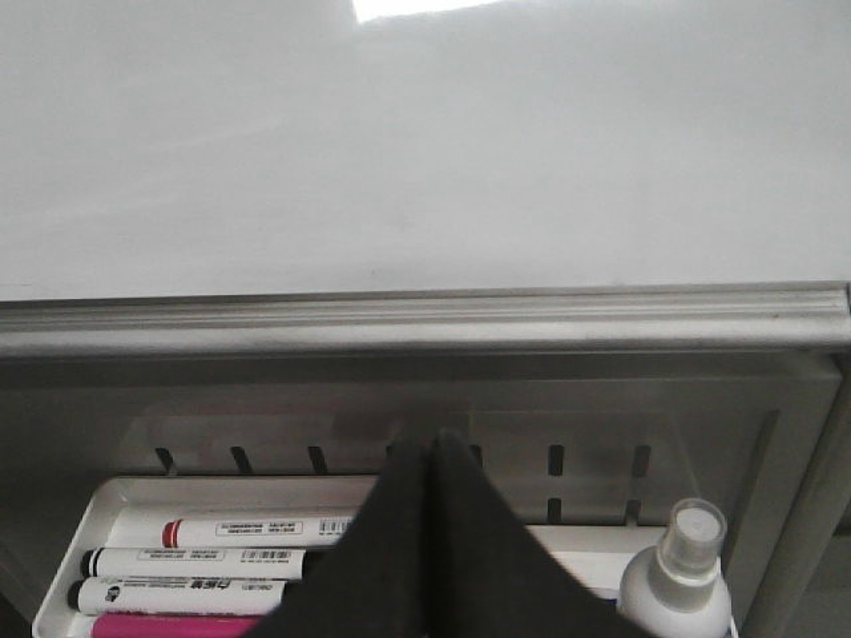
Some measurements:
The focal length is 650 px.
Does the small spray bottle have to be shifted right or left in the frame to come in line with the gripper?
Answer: left
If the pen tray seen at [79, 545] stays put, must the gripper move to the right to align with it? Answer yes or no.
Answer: no
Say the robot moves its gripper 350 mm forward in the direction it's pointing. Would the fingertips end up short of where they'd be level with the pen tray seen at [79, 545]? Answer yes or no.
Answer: no
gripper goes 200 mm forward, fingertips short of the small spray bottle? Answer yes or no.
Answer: no
